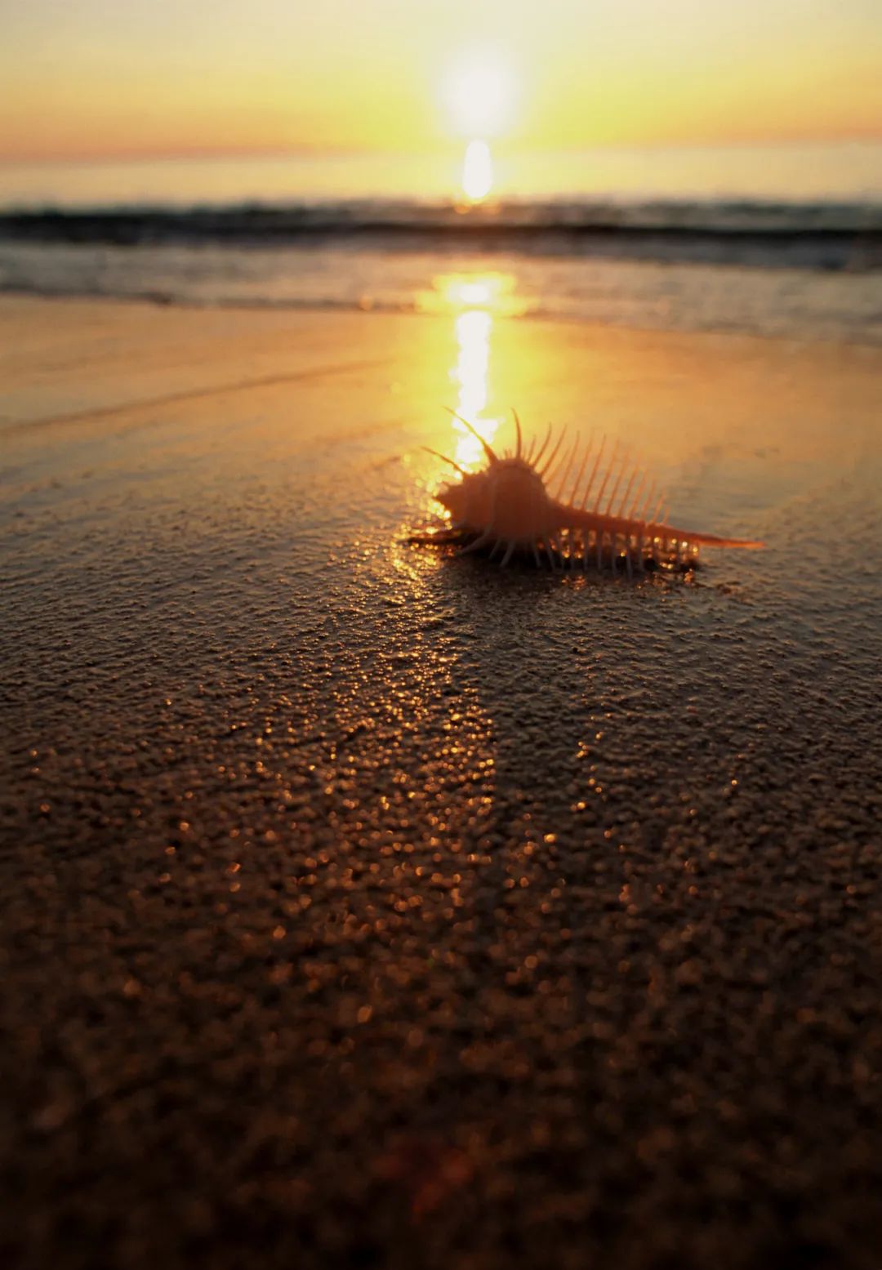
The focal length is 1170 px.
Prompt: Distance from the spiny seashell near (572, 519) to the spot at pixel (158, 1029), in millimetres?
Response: 202 millimetres

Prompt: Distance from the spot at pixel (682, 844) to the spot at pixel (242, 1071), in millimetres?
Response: 113 millimetres

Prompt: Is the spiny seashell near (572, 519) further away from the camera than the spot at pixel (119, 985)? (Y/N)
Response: Y

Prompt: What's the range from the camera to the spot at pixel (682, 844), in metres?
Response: 0.280 metres

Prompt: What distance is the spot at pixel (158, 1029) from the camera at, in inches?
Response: 9.8 inches

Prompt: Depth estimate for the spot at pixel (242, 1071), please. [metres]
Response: 0.245 metres

